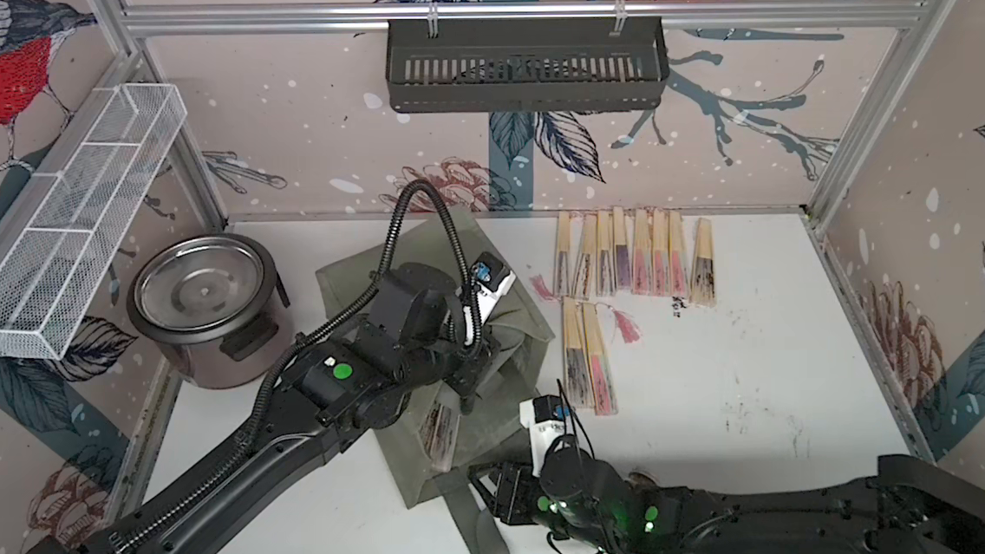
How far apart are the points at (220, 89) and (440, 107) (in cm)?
40.7
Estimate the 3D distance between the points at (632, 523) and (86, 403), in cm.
76.3
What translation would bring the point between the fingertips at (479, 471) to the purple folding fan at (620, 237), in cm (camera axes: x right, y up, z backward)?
26.2, 31.6, -38.8
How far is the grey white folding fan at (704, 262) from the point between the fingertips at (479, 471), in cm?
59.8
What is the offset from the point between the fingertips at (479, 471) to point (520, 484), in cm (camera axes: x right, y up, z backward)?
4.6, 1.7, 9.8
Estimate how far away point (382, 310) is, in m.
0.555
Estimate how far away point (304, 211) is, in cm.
126.6
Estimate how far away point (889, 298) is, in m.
1.056
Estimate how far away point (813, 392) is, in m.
0.978
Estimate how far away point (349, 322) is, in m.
0.576
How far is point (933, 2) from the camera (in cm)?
91.2
